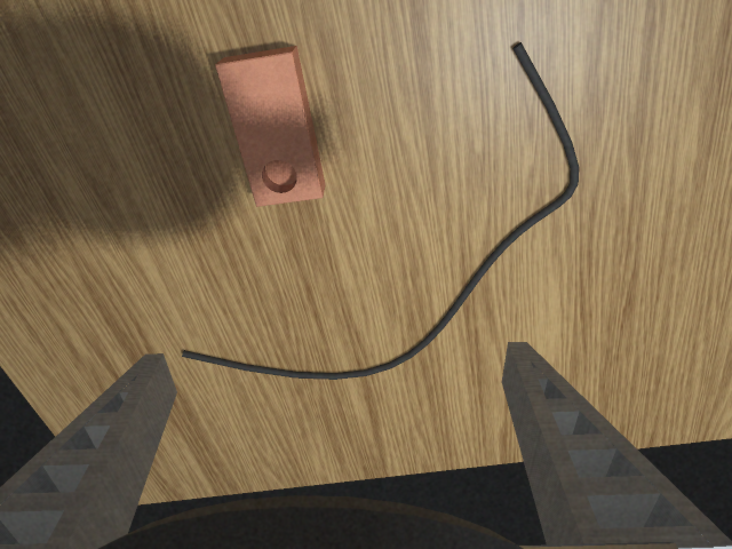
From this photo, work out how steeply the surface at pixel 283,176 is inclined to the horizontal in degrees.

Approximately 0 degrees

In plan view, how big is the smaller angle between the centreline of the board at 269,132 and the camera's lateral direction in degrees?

Approximately 81 degrees

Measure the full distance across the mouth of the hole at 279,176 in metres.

Approximately 0.016m

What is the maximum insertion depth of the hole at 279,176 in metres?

Approximately 0.009m

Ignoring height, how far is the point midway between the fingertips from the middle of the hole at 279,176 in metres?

Approximately 0.035m

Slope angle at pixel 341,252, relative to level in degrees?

Approximately 0 degrees

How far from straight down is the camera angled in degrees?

Approximately 33 degrees

